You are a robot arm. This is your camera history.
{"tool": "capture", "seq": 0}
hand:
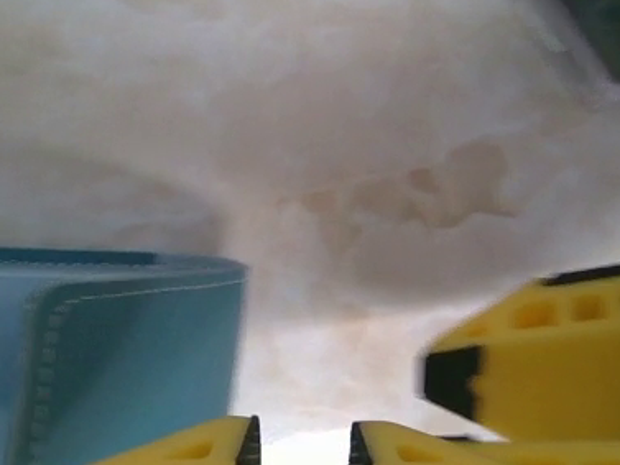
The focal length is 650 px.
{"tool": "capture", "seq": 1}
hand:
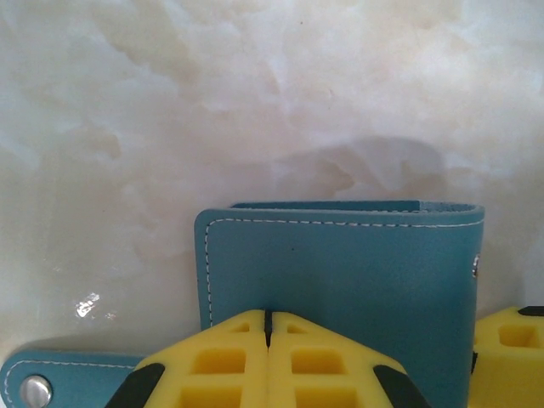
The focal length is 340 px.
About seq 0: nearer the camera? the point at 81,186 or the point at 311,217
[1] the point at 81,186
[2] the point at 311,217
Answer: 1
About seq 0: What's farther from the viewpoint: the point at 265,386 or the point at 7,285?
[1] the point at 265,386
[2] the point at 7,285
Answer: 1
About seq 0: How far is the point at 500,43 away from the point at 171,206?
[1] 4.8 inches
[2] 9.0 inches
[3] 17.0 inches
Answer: 1
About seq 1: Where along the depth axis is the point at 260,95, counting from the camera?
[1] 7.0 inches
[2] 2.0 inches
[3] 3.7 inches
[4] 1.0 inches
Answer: 3
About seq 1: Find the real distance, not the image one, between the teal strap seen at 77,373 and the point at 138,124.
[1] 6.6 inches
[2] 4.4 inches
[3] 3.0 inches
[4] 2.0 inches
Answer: 3
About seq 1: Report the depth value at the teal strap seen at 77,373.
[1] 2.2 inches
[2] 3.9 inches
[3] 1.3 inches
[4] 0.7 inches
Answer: 2
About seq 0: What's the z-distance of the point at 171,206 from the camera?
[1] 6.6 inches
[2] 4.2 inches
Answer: 1
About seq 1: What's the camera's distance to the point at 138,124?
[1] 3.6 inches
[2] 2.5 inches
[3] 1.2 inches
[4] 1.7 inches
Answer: 1
